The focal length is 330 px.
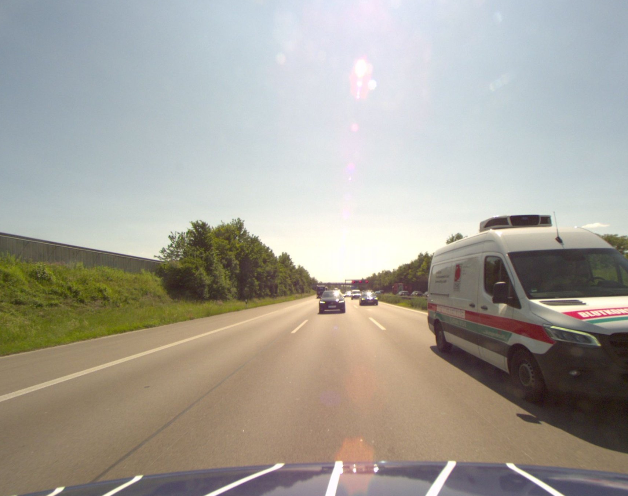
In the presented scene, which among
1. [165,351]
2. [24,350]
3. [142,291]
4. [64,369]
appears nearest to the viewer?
[64,369]

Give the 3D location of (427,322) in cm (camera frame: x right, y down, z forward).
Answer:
(305, 197, 843)

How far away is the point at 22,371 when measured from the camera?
8.43 meters

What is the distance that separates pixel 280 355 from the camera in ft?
28.5

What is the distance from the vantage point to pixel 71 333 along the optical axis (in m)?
14.3

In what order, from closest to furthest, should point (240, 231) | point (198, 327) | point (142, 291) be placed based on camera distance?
point (198, 327)
point (142, 291)
point (240, 231)

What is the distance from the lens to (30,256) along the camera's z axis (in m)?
22.0

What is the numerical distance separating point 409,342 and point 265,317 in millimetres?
15005

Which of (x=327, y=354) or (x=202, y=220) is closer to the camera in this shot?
(x=327, y=354)

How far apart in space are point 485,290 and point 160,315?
2169 cm

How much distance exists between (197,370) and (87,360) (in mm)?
4243

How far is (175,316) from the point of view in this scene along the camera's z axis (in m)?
23.9

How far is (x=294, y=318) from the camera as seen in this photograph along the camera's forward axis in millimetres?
21000

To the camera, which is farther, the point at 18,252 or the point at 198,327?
the point at 18,252

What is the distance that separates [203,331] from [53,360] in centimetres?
638

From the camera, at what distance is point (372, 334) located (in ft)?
38.4

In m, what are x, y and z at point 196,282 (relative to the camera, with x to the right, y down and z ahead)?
(-11.70, 3.66, 34.71)

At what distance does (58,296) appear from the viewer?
20.1 metres

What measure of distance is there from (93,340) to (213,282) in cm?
2413

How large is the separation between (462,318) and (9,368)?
11.2 m

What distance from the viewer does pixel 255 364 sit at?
7776mm

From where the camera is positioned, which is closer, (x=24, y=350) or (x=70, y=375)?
(x=70, y=375)

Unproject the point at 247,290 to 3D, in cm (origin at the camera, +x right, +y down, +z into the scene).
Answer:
(-1009, 686, 5253)
